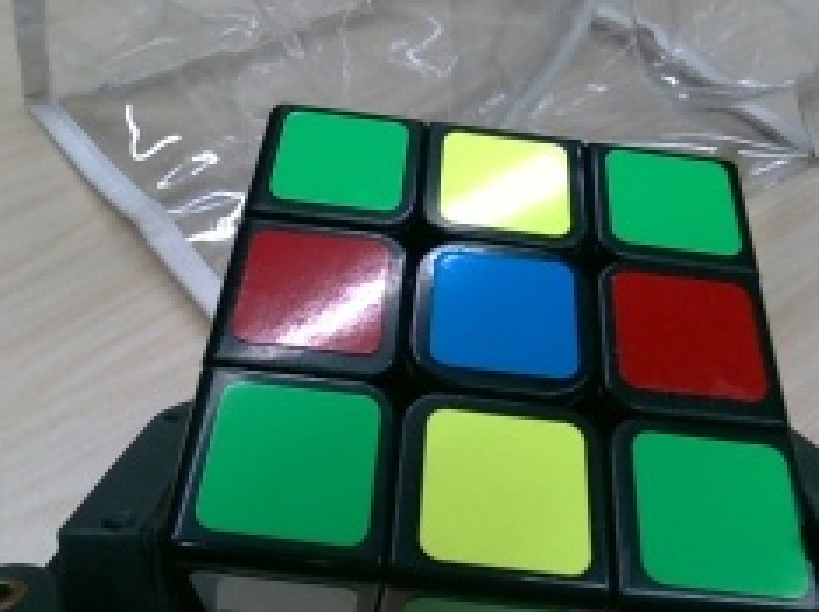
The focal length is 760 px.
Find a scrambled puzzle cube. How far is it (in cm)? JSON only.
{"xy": [491, 522], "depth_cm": 6.6}
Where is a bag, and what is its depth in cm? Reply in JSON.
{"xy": [694, 71], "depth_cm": 34.4}
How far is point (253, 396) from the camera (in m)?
0.072
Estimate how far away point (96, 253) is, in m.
0.258
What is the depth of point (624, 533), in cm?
6.7
